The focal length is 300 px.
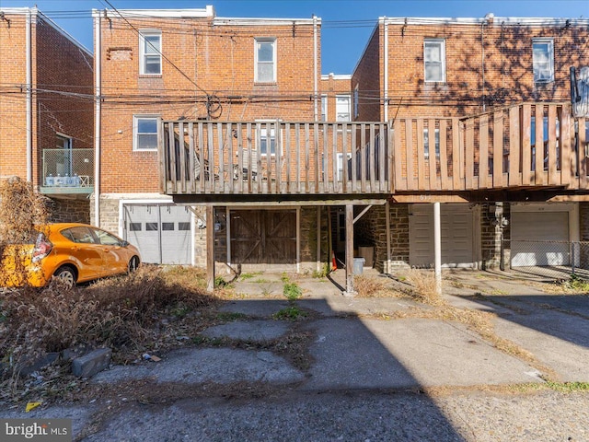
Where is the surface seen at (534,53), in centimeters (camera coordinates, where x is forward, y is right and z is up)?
(1070, 843, 587)

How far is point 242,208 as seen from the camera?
9.88m

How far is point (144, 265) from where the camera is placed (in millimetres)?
9039

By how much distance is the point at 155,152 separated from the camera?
10.5 meters

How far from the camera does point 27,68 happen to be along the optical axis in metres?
10.3

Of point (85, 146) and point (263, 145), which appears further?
point (85, 146)

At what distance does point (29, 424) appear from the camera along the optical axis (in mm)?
2592

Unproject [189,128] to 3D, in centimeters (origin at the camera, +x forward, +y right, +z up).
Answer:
(636, -220, 193)

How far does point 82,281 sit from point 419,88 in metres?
11.4

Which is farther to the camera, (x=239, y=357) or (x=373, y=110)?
(x=373, y=110)

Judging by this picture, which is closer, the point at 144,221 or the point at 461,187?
the point at 461,187

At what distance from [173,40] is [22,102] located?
18.1ft

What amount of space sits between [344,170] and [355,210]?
430 centimetres

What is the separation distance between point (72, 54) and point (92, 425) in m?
14.9

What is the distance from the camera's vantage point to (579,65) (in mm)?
10633

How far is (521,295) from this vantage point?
22.6ft

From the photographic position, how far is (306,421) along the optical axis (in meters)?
2.58

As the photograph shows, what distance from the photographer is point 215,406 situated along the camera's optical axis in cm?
280

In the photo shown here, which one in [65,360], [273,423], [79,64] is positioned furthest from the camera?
[79,64]

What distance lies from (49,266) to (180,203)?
2.71m

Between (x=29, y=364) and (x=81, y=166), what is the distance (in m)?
9.29

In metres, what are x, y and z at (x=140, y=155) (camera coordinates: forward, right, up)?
(10.45, -5.29, 2.26)

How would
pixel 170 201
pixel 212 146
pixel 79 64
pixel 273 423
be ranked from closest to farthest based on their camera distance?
pixel 273 423
pixel 212 146
pixel 170 201
pixel 79 64
